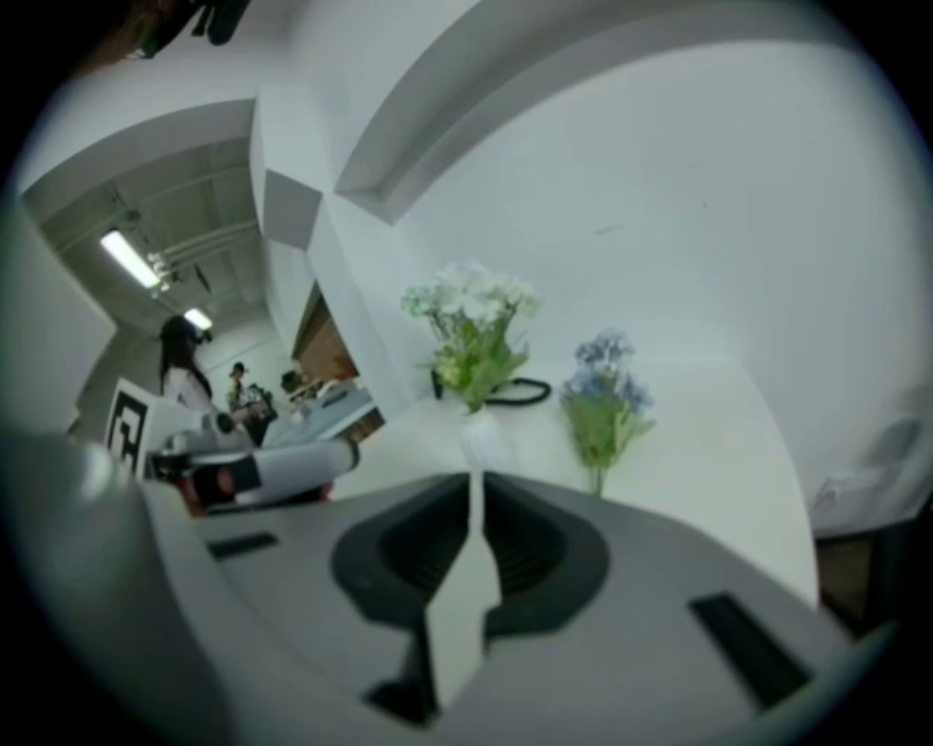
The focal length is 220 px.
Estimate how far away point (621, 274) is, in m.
0.341
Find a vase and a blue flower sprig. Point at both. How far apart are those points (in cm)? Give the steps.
Vase: pixel (487, 449), depth ≈ 24.2 cm
Blue flower sprig: pixel (604, 402), depth ≈ 22.9 cm
Difference across the image ≈ 14.5 cm
Depth difference = 24.2 - 22.9 = 1.3 cm
Distance = sqrt(difference across the image^2 + depth difference^2) = sqrt(14.5^2 + 1.3^2) = 14.6 cm
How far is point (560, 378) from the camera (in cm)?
49.1
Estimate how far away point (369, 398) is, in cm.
106.7
